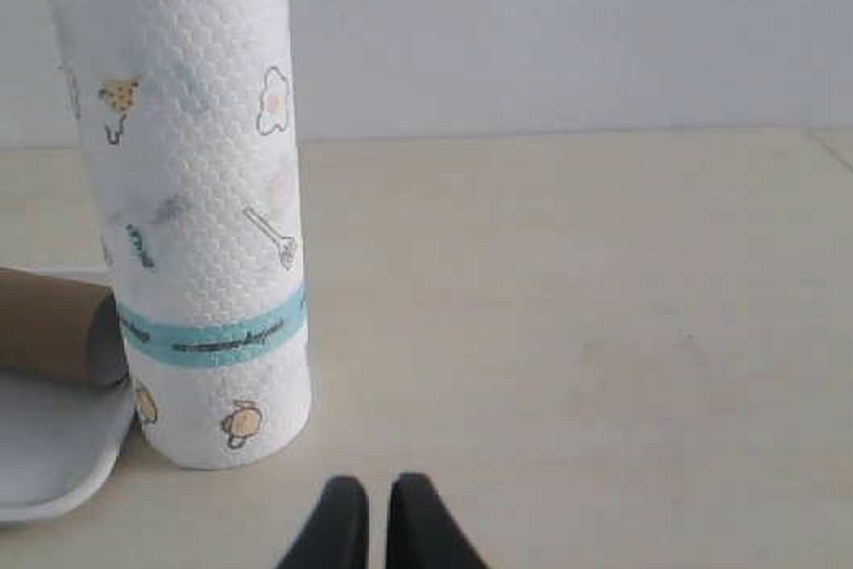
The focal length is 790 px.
<question>vertical gripper-frame offset to the paper towel roll at <173, 50>?</question>
<answer>Measured in the wrist cam image, the paper towel roll at <173, 50>'s vertical distance from the end effector's aim line is 63 mm up.</answer>
<question>How far does the paper towel roll at <173, 50> sit to either side of the jaws?</question>
<answer>The left/right displacement of the paper towel roll at <173, 50> relative to the tool tip is 67 mm to the left.</answer>
<question>How much further along its pointing direction must the tool tip go to reach the level of the paper towel roll at <173, 50>?</question>
<answer>The gripper's remaining advance to be level with the paper towel roll at <173, 50> is 177 mm.</answer>
